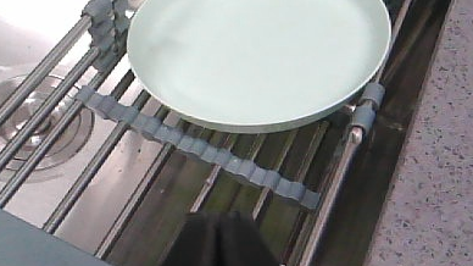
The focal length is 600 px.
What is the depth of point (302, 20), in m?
0.442
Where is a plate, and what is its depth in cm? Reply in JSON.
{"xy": [257, 42], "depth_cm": 43.2}
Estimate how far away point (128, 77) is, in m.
0.411
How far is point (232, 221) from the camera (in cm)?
11.1
